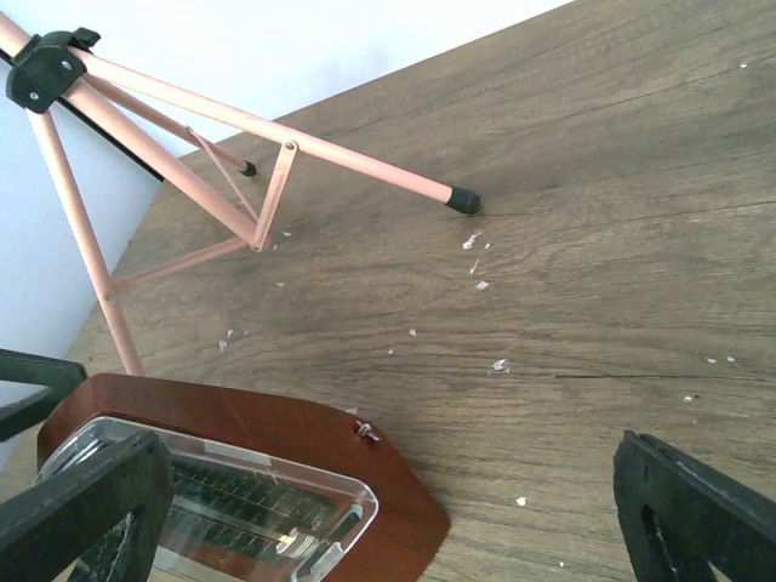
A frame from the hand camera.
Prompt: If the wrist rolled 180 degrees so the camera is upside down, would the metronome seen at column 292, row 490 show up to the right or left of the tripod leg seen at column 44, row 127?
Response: Left.

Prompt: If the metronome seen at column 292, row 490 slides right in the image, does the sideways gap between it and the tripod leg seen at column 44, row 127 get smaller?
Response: No.

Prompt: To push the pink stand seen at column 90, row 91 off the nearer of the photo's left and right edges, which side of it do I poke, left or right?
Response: Right.

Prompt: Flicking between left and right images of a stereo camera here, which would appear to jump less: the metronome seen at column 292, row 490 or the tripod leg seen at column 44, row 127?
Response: The tripod leg.

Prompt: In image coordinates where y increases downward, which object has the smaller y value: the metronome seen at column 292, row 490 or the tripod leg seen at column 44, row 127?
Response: The tripod leg.

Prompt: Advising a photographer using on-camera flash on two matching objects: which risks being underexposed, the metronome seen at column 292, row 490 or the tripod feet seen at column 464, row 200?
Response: The tripod feet.

